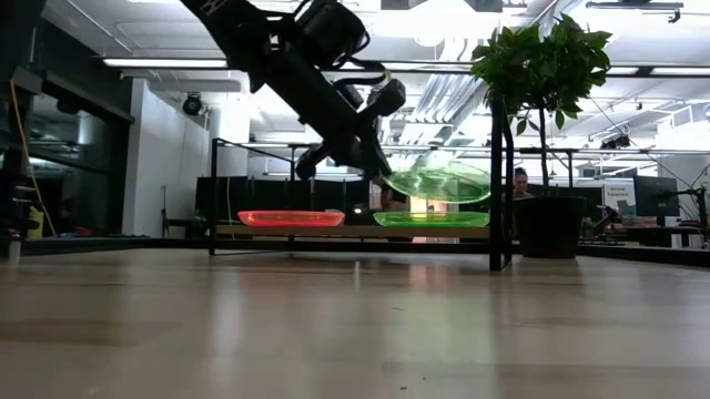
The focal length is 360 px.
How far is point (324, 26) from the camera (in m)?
0.429
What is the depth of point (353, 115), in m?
0.458
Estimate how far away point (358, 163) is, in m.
0.490
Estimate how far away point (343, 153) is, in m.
0.483
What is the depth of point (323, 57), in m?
0.447
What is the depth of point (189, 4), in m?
0.426
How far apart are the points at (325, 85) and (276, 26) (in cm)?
8.4
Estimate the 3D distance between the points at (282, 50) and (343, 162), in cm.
16.1
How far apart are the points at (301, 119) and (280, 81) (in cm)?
5.1
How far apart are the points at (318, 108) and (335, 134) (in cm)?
4.0
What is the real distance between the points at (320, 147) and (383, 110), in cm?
11.4
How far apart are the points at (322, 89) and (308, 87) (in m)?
0.017
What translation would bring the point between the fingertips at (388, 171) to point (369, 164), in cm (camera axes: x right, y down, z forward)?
-2.8, -0.7, -2.5
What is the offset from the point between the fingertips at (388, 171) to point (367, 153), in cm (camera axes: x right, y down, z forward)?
-3.2, -2.0, -4.3
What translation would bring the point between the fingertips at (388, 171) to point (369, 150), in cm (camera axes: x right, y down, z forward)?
-2.9, -2.4, -4.7
